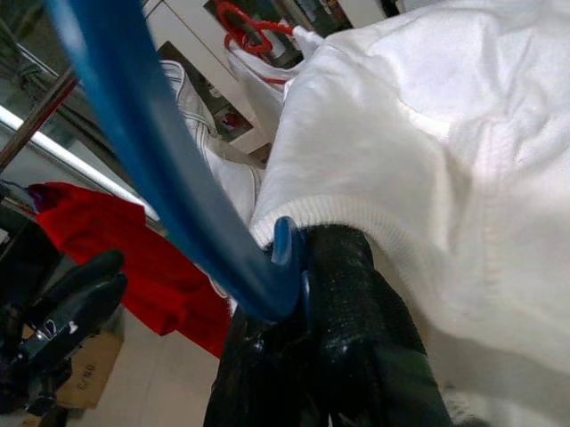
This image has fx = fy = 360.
Question: For point x=387, y=223 and the blue hook at x=151, y=160, which is farther from the camera?
Answer: Point x=387, y=223

Question: Measured from the camera, is point x=505, y=278 farther than point x=243, y=363? Return a boolean.
Answer: True

Question: Estimate the true distance between point x=492, y=195 and point x=505, y=278.
Answer: 43 mm

